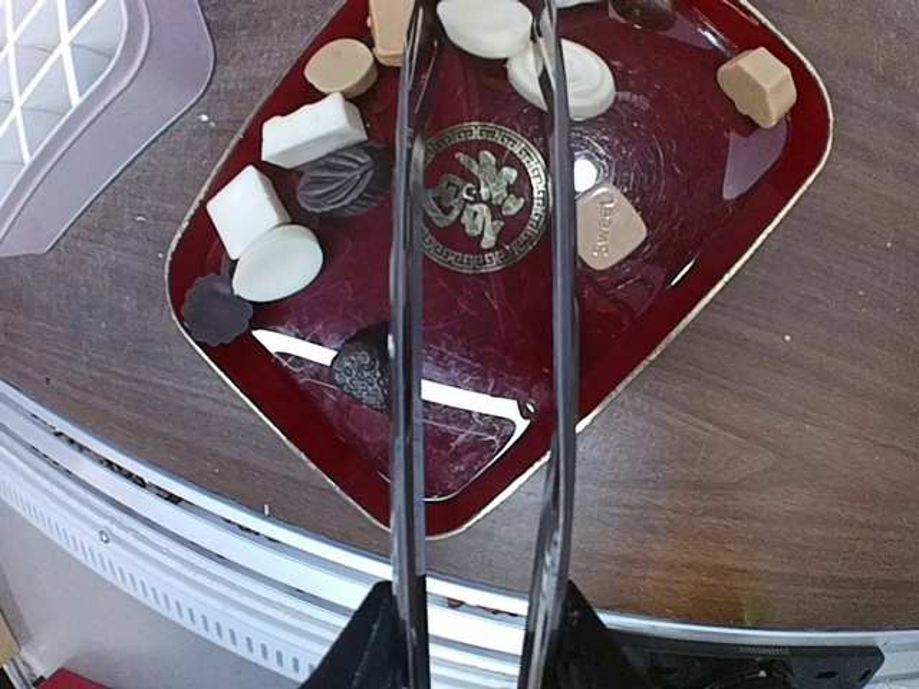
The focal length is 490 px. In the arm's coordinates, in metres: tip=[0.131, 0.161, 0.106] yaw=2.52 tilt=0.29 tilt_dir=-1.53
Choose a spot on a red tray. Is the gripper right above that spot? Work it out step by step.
Red tray: at (710, 180)
Going straight down, the gripper lands at: (518, 440)
Gap right in the image ≈ 0.070 m
Gap up in the image ≈ 0.096 m
Image right, in the arm's axes = (cos(yaw), sin(yaw)) = (cos(2.52), sin(2.52)) = (-0.813, 0.582)
Image up, in the arm's axes = (-sin(yaw), cos(yaw)) = (-0.582, -0.813)
Move = gap right · image right + gap up · image up = 0.070 · (-0.813, 0.582) + 0.096 · (-0.582, -0.813) = (-0.113, -0.037) m
Target = tip + move = (0.131, 0.161) + (-0.113, -0.037) = (0.018, 0.124) m
Length of the move = √((-0.113)² + (-0.037)²) = 0.119 m
Lined up (within 0.02 m)? 0.119 ≥ 0.02, so no
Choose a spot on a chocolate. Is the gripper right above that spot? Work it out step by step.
Chocolate: at (216, 315)
Going straight down, the gripper lands at: (518, 440)
Gap right in the image ≈ -0.116 m
Gap up in the image ≈ 0.051 m
Image right, in the arm's axes = (cos(yaw), sin(yaw)) = (cos(2.52), sin(2.52)) = (-0.813, 0.582)
Image up, in the arm's axes = (-sin(yaw), cos(yaw)) = (-0.582, -0.813)
Move = gap right · image right + gap up · image up = -0.116 · (-0.813, 0.582) + 0.051 · (-0.582, -0.813) = (0.065, -0.109) m
Target = tip + move = (0.131, 0.161) + (0.065, -0.109) = (0.196, 0.052) m
Length of the move = √(0.065² + (-0.109)²) = 0.127 m
Lined up (within 0.02 m)? 0.127 ≥ 0.02, so no
